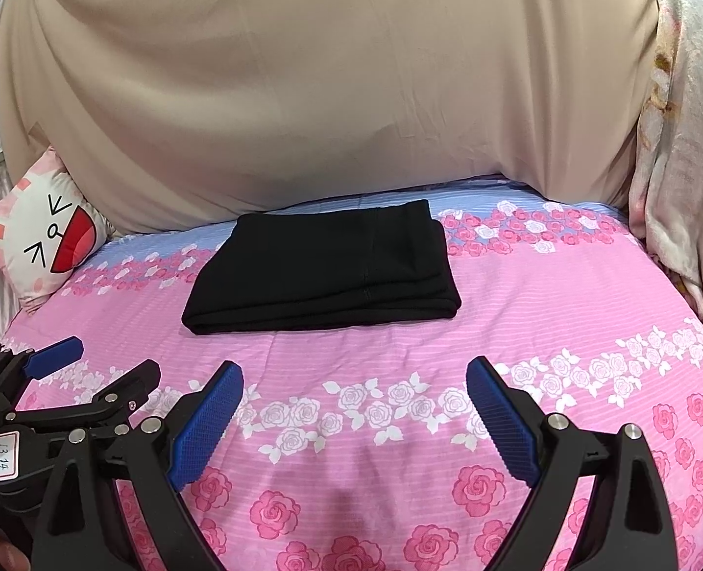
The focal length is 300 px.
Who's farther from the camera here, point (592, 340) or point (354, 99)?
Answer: Point (354, 99).
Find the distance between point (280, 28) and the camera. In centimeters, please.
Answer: 28 cm.
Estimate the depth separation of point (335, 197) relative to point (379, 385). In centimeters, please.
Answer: 30 cm.
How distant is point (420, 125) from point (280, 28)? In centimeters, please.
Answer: 24 cm.
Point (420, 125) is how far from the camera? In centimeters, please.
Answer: 38 cm.
